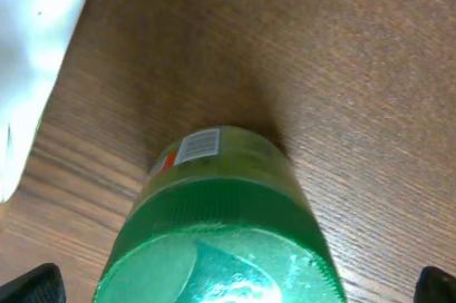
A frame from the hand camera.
remaining fingertip advance to the barcode label at (x=200, y=145) ... 49 mm.
the barcode label at (x=200, y=145) in-plane end effector correction ... Left 14 mm, up 19 mm.
distance from fingertips to the green-lidded jar at (x=217, y=286) ... 12 mm.
